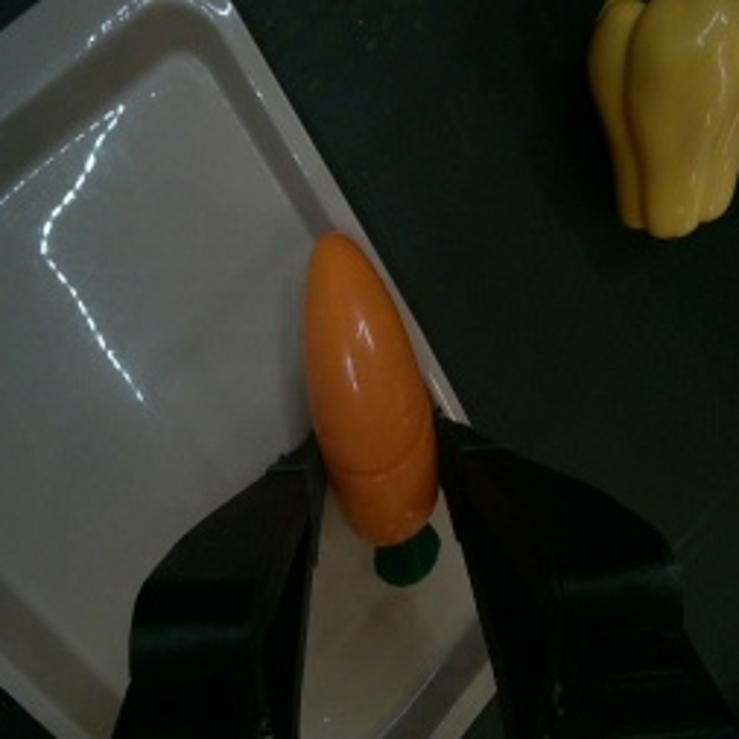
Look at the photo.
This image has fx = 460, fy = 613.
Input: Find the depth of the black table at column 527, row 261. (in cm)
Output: The camera is 15.2 centimeters from the black table at column 527, row 261.
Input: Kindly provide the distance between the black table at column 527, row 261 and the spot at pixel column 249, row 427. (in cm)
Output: Straight line: 9.9 centimeters.
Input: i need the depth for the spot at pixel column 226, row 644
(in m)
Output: 0.069 meters or so.
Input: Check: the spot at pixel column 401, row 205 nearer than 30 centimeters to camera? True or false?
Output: True.
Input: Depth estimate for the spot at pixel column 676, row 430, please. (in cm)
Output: 17.5 centimeters, roughly.
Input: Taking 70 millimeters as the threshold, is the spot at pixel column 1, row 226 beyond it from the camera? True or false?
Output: True.
